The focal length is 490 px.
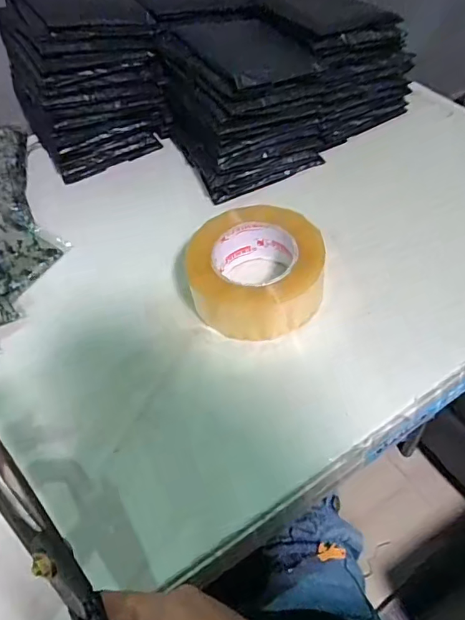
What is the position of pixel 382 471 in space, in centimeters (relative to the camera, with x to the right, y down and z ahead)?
(32.8, 35.3, 106.4)

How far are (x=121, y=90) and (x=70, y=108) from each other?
6.4 cm

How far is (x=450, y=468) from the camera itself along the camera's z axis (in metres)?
1.005

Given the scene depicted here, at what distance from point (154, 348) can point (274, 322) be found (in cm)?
11.7

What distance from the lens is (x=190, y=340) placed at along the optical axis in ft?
1.499

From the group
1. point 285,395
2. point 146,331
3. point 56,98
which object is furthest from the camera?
point 56,98

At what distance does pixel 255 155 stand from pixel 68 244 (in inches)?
9.16

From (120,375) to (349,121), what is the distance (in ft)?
1.357

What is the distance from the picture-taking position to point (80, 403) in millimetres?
431

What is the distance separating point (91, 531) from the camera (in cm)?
35.9

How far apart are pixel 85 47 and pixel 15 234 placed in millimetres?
216

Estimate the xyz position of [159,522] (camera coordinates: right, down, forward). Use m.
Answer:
(-0.055, 0.159, 0.364)

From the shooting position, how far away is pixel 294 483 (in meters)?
0.385

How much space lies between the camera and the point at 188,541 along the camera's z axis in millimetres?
358

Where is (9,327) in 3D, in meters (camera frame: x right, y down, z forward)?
(-0.225, 0.018, 0.489)

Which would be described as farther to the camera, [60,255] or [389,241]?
[60,255]

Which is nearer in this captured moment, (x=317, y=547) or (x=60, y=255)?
(x=317, y=547)

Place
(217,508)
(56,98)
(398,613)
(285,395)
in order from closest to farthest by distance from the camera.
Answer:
(217,508) → (285,395) → (56,98) → (398,613)

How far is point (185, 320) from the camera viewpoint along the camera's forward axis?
0.476 meters

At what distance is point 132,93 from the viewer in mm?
581

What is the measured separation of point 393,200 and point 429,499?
78.9cm

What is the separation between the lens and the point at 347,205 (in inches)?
20.36

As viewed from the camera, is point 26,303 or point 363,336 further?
point 26,303
